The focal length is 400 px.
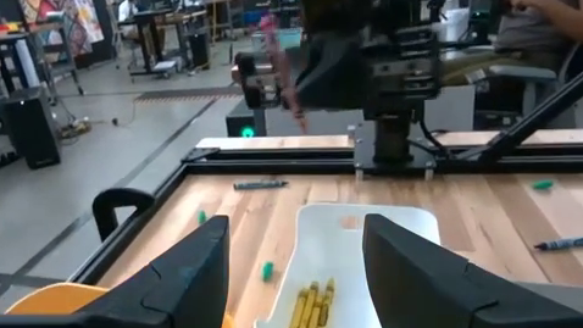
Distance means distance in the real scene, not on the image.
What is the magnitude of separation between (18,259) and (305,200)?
2.057m

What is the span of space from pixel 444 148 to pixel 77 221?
2.279m

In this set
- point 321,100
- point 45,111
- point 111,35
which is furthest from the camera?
point 111,35

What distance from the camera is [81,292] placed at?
33.4cm

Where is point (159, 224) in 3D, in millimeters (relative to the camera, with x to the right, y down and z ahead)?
(-196, 90, 572)

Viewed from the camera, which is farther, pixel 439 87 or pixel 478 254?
pixel 478 254

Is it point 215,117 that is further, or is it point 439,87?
point 215,117

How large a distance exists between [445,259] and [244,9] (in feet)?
19.087

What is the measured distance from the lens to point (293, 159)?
0.733m

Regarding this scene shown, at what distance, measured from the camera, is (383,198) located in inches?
23.54

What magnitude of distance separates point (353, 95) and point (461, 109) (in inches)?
55.83

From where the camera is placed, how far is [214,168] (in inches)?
28.31

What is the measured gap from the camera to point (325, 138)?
814 mm

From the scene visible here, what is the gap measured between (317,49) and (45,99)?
3.646 m

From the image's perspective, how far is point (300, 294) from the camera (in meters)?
0.410

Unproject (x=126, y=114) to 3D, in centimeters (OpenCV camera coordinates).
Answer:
(-187.5, -56.7, 435.5)

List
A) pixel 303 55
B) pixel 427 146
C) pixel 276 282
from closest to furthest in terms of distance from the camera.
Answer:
pixel 303 55 → pixel 276 282 → pixel 427 146

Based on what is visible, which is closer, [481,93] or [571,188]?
[571,188]

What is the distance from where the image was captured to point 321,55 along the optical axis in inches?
13.07

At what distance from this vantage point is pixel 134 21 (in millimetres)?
5275

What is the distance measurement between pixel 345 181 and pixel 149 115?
3986 millimetres

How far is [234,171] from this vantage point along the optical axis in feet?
2.338

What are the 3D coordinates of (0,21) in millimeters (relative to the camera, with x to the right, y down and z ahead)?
(-2756, -1354, 3529)
